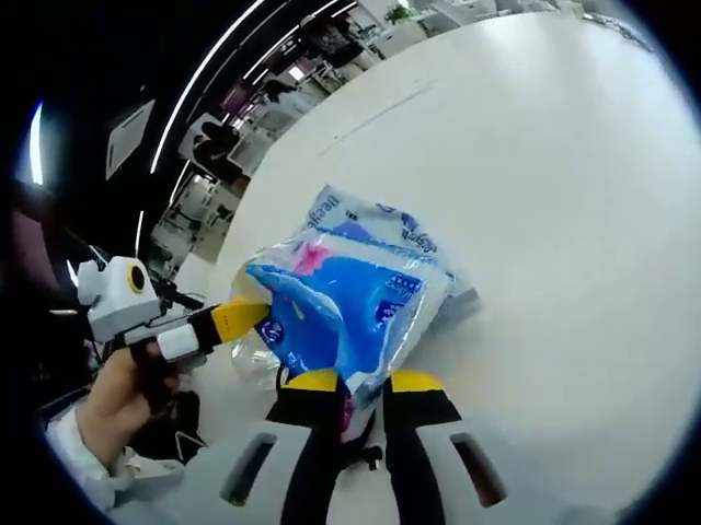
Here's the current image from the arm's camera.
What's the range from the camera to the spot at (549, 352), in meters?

Somewhere near 0.093 m.

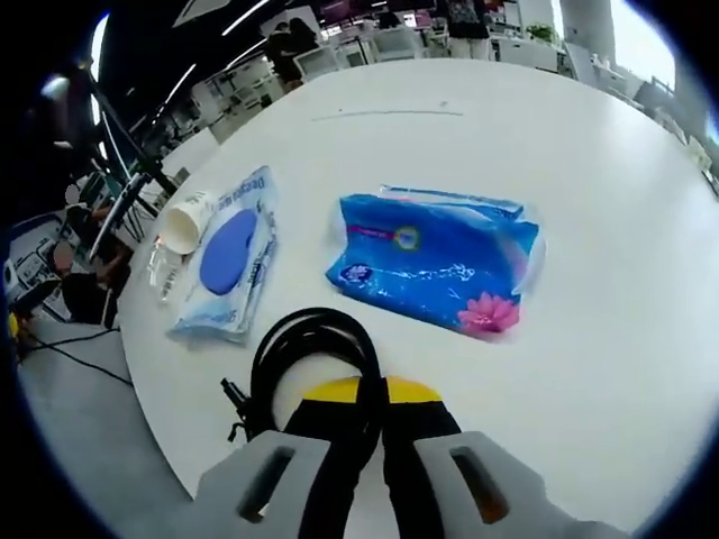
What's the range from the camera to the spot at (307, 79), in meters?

Somewhere near 1.995 m.

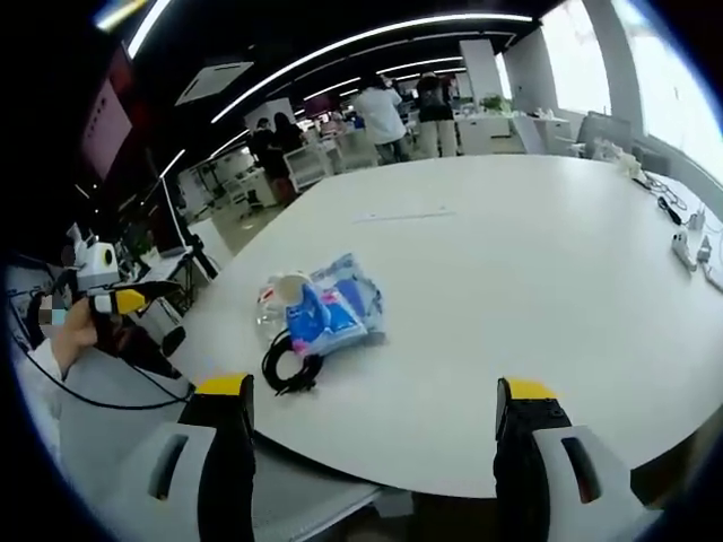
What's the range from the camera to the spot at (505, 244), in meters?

Somewhere near 0.423 m.

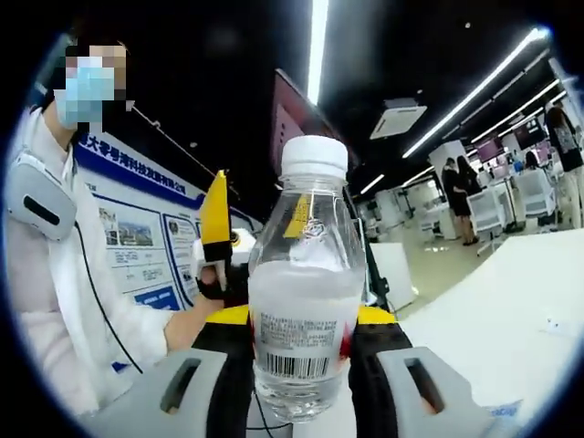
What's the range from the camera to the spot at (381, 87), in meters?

Somewhere near 2.091 m.

